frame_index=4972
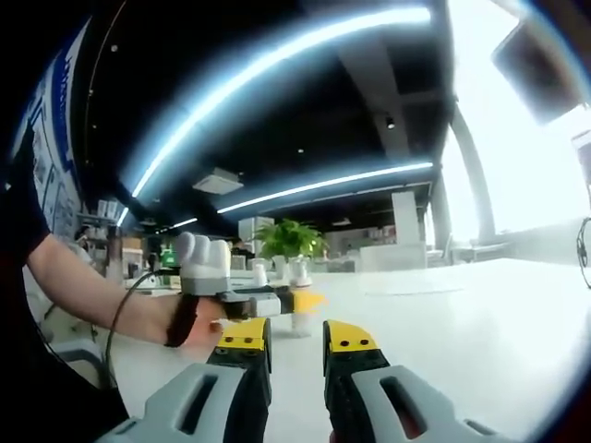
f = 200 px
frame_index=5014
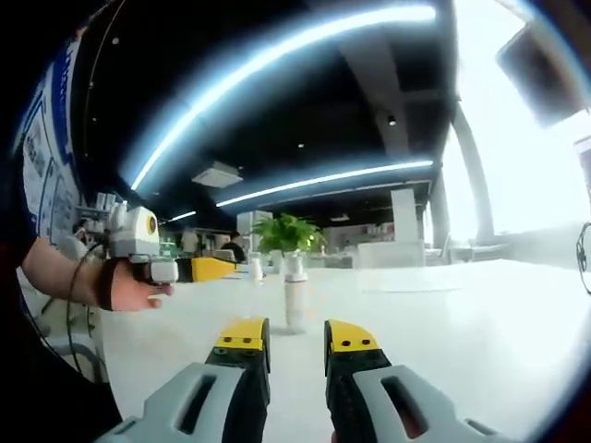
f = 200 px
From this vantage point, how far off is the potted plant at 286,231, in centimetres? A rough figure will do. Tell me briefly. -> Approximately 96 cm.
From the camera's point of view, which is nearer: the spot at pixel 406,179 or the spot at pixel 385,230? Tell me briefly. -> The spot at pixel 406,179 is closer to the camera.
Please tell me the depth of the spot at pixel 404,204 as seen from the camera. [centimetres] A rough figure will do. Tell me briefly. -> 497 cm or so.
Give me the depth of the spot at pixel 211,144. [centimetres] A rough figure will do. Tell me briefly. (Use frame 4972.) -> I'd estimate 285 cm.
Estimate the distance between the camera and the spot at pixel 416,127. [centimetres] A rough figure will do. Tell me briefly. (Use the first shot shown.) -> It's about 253 cm away.
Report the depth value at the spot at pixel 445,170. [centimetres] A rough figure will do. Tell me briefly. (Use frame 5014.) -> 314 cm, roughly.
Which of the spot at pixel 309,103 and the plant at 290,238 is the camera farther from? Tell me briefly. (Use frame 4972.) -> The spot at pixel 309,103 is more distant.
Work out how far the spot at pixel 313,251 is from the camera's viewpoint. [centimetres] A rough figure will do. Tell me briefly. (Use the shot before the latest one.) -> About 100 cm.
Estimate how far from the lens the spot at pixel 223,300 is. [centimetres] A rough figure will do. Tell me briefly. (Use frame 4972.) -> 21 cm.
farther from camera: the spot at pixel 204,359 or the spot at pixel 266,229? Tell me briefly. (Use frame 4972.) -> The spot at pixel 266,229 is more distant.
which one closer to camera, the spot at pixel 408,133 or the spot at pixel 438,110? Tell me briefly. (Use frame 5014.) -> Closer: the spot at pixel 438,110
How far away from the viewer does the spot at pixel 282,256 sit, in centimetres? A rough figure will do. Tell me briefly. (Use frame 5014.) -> It's about 98 cm away.
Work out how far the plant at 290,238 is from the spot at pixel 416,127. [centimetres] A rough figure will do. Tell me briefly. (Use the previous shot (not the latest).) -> Looks like 300 cm.
